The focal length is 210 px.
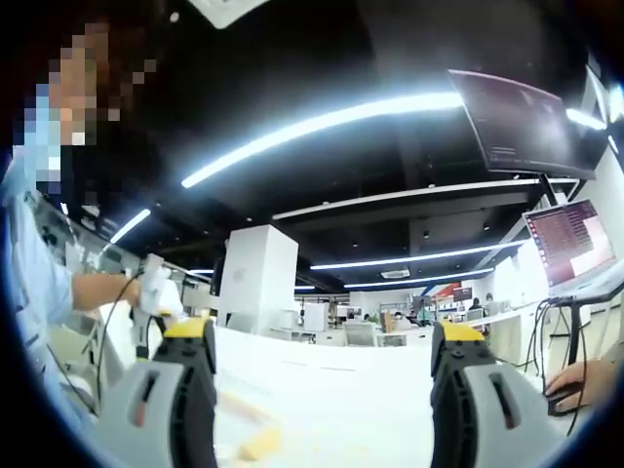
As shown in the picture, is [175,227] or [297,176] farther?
[175,227]

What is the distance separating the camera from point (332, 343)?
238.3cm

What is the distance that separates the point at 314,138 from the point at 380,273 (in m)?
4.047

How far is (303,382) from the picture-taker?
1.402 feet

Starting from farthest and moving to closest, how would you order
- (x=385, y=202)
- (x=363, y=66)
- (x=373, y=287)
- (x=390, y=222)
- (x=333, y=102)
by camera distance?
(x=373, y=287), (x=390, y=222), (x=385, y=202), (x=333, y=102), (x=363, y=66)

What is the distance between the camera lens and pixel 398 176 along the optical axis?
9.615ft

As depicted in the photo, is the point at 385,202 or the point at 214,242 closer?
the point at 385,202

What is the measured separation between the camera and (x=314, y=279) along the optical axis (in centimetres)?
529.7

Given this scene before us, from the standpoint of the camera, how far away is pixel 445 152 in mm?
2390

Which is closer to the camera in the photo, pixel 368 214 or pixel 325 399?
pixel 325 399

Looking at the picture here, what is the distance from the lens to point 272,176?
118.95 inches

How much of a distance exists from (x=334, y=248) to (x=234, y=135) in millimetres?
3466

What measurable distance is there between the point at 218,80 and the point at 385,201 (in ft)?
10.144

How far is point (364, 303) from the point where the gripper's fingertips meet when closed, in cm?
558.2

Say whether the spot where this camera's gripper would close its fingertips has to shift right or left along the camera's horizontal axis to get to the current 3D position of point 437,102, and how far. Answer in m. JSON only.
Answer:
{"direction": "right", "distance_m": 1.024}

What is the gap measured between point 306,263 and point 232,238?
2170 mm

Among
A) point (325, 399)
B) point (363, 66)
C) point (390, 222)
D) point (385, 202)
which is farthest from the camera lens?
point (390, 222)

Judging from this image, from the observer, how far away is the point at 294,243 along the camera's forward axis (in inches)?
176.71

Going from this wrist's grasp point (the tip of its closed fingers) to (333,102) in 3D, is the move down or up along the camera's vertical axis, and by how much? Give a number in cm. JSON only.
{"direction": "up", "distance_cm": 154.4}

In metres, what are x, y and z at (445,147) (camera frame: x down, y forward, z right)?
(-1.240, 2.316, 1.690)

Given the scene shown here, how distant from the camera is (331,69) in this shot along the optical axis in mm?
1568

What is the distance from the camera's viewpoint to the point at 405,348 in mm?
971

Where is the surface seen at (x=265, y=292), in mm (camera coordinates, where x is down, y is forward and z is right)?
(960, 3297, -990)

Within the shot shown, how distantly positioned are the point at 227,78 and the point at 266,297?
327.4 centimetres

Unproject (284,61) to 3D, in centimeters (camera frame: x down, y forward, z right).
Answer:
(-175.0, 147.3, -40.0)

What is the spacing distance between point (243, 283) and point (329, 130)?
2.853 meters

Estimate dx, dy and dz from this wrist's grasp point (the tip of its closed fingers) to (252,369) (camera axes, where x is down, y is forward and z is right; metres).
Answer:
(0.341, 0.365, -0.226)
